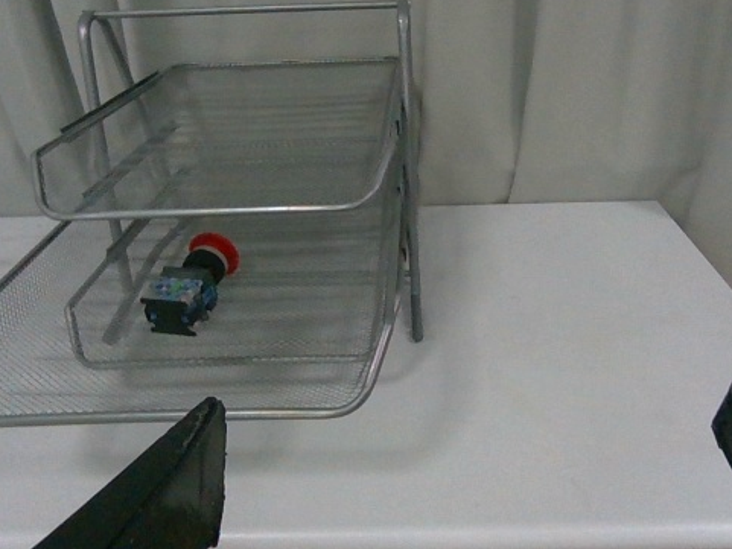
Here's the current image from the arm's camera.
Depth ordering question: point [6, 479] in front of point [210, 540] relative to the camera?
No
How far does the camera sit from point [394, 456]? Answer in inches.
16.8
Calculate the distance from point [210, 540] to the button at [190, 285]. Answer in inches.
12.9
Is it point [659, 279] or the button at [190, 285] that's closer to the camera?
button at [190, 285]
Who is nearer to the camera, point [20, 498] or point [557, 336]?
point [20, 498]
